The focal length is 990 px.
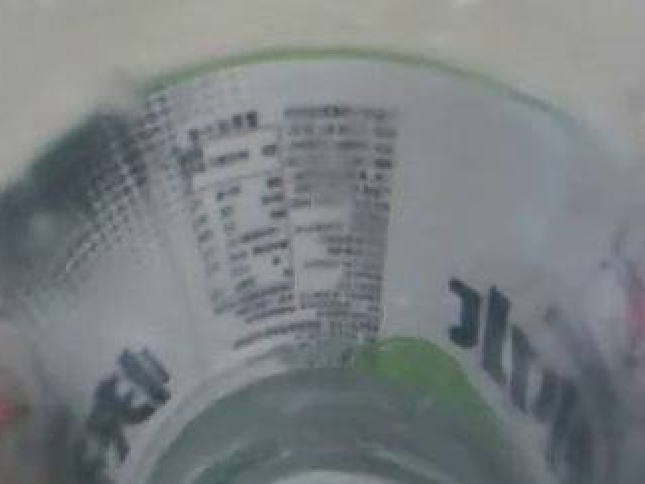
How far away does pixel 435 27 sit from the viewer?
1.057 ft

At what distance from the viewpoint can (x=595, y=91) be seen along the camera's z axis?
0.305 metres

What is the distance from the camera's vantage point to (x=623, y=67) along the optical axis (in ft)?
1.018

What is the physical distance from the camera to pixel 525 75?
1.014 feet
